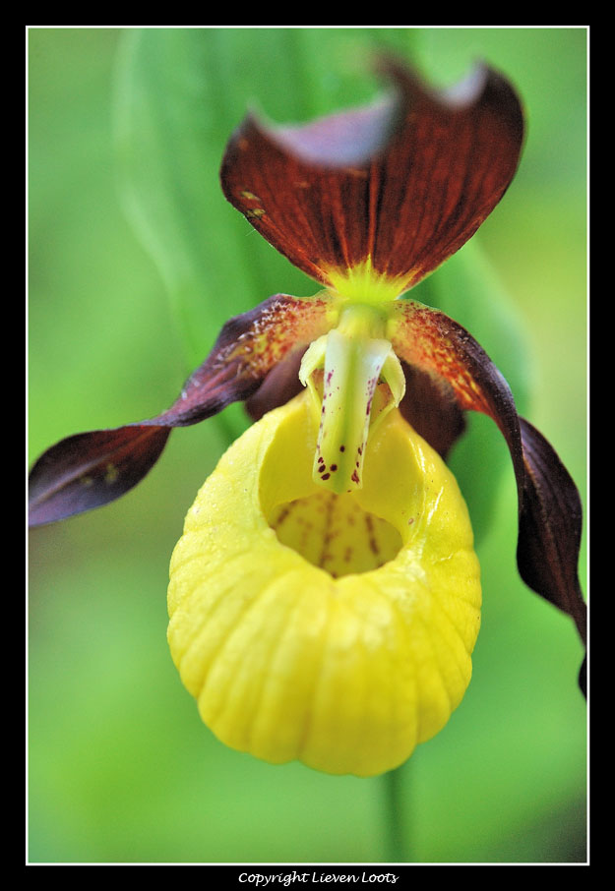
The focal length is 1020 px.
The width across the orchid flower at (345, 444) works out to 6.2 centimetres.
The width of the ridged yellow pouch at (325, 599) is 2.6 centimetres.
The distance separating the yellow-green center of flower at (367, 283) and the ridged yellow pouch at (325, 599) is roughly 3.1 centimetres.
